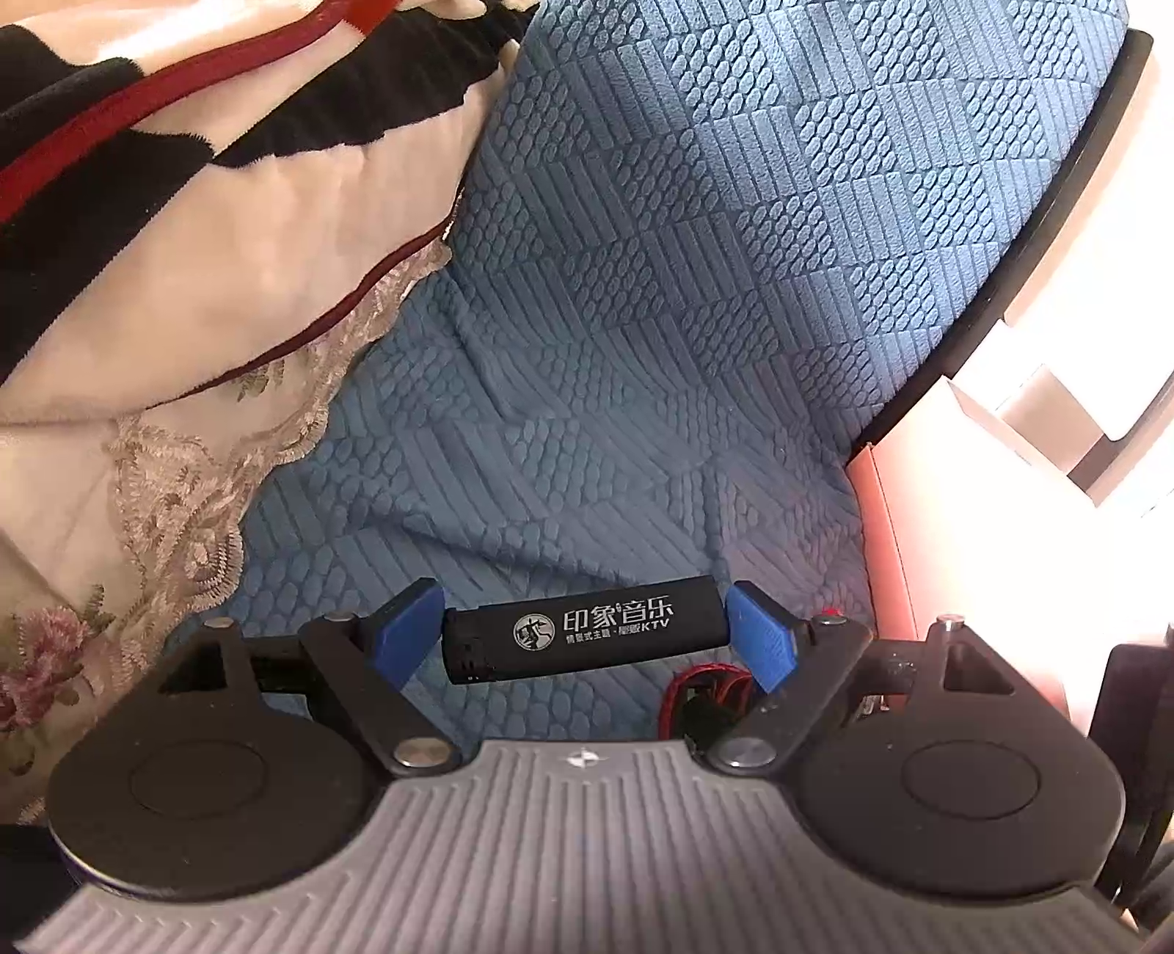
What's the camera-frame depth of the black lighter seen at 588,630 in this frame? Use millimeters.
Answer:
about 129mm
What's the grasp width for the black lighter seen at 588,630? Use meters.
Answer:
about 0.019m
